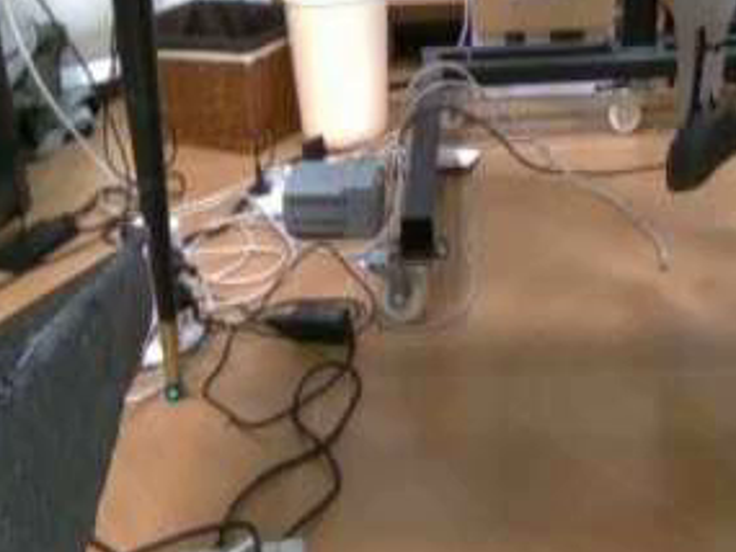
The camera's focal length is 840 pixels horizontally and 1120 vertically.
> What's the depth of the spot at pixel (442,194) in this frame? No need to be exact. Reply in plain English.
Judging by eye, the spot at pixel (442,194) is 171 cm from the camera.
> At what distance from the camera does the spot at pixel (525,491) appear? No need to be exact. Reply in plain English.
The camera sees the spot at pixel (525,491) at a depth of 99 cm.
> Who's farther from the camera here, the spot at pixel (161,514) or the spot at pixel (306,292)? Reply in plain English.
In this photo, of the spot at pixel (161,514) and the spot at pixel (306,292), the more distant one is the spot at pixel (306,292).
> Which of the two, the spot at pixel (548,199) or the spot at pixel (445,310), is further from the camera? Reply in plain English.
Measured from the camera, the farther of the spot at pixel (548,199) and the spot at pixel (445,310) is the spot at pixel (548,199).
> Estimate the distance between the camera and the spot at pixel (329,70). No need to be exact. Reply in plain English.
In this image, the depth of the spot at pixel (329,70) is roughly 189 cm.
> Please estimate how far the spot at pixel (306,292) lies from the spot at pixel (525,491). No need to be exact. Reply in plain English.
A straight line from the spot at pixel (306,292) to the spot at pixel (525,491) would be 55 cm long.
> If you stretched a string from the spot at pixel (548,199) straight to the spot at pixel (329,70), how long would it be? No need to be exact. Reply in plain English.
distance from the spot at pixel (548,199) to the spot at pixel (329,70) is roughly 56 cm
